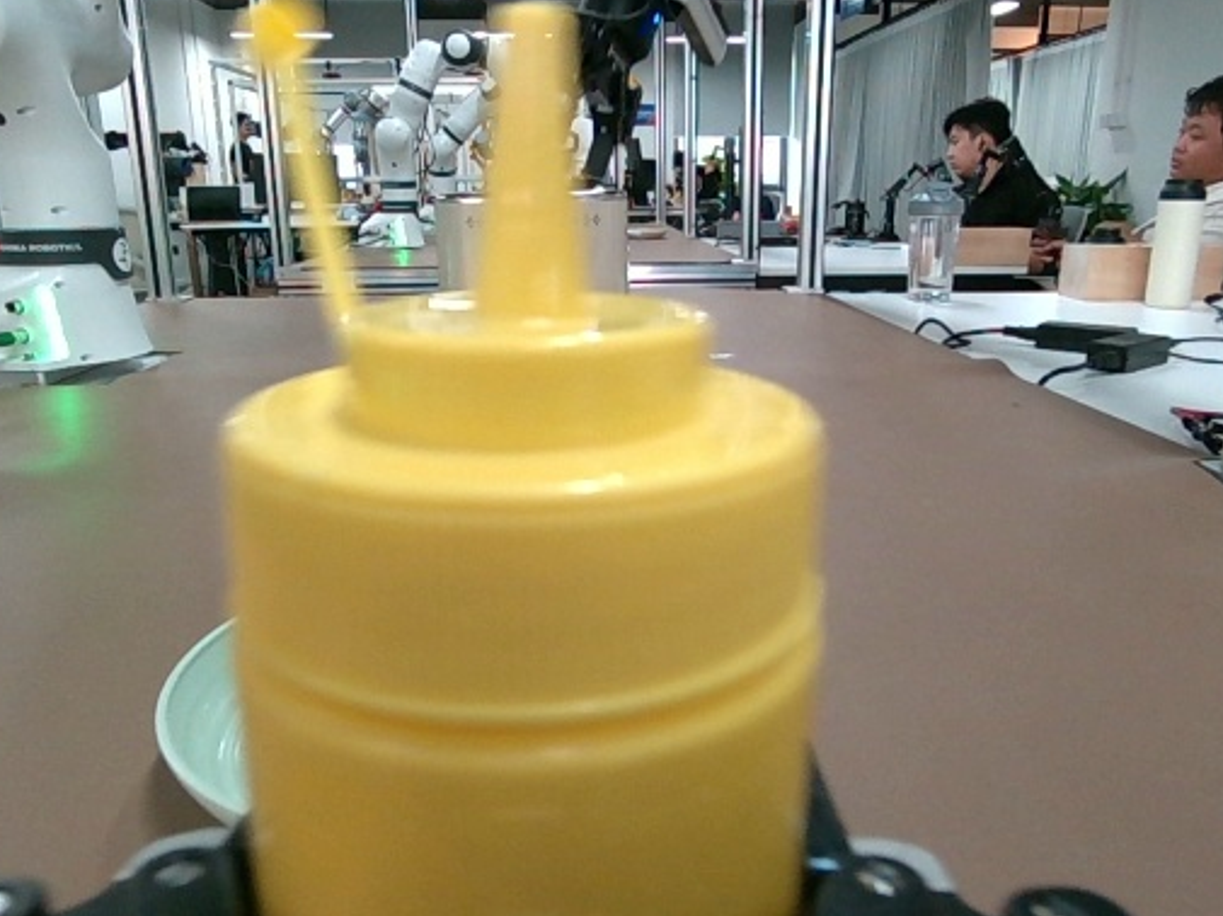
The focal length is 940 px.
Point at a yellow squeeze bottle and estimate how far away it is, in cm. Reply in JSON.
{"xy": [521, 529], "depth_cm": 7.3}
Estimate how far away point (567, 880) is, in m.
0.081
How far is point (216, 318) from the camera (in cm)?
140.7
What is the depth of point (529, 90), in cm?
8.7
